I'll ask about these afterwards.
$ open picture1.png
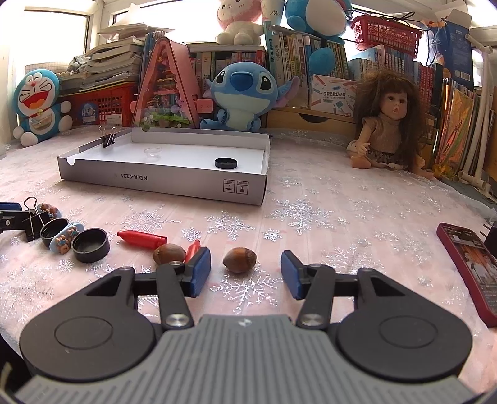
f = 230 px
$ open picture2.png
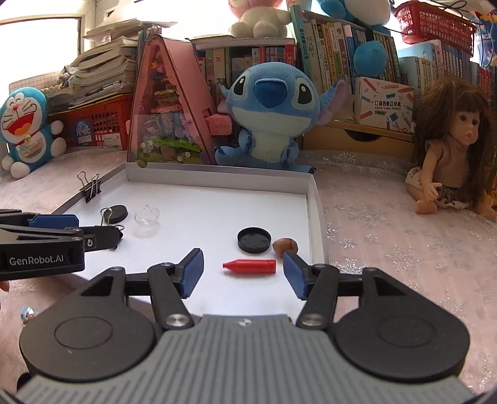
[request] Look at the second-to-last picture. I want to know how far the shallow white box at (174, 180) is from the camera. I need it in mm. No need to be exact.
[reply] 242 millimetres
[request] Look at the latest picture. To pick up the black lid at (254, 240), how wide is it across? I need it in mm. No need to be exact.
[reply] 33 millimetres
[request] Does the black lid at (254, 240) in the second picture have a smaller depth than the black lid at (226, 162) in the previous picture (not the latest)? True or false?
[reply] True
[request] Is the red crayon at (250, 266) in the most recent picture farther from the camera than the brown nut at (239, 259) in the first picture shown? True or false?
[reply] True
